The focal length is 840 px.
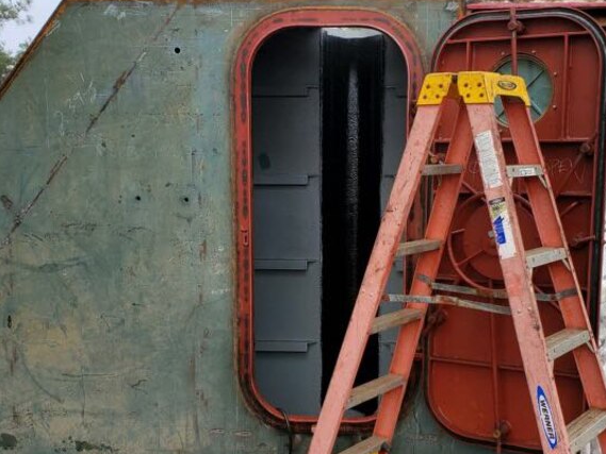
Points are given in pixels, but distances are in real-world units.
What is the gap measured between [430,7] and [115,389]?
7.38 ft

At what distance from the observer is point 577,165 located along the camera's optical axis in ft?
11.2

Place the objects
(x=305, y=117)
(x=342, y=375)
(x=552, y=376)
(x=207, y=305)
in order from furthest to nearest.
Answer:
(x=305, y=117), (x=207, y=305), (x=342, y=375), (x=552, y=376)

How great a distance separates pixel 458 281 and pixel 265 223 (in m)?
1.39

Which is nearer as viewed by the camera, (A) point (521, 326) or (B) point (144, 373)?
(A) point (521, 326)

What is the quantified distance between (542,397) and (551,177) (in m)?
1.08

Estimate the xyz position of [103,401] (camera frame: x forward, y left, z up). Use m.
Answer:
(3.95, 0.94, -0.83)

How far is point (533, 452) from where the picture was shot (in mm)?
3538

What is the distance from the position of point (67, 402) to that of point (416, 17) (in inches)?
93.9

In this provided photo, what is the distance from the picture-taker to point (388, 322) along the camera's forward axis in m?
3.34

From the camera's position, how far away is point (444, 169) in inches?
130

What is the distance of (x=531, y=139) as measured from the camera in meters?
3.09

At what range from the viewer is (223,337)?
12.6ft

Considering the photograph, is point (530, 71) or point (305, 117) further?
point (305, 117)

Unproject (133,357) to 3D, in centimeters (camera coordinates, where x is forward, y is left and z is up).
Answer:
(392, 79, -62)

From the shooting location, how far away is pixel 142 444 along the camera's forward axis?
3.94 m

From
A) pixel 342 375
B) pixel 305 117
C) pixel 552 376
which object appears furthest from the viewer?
pixel 305 117

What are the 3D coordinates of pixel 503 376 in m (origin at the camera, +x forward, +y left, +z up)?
(3.58, -0.88, -0.65)

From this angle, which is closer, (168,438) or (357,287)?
(168,438)

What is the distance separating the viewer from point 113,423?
3951 millimetres

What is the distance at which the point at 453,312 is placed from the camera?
3.66m

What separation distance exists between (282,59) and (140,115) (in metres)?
1.07

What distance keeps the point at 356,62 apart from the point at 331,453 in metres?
2.18
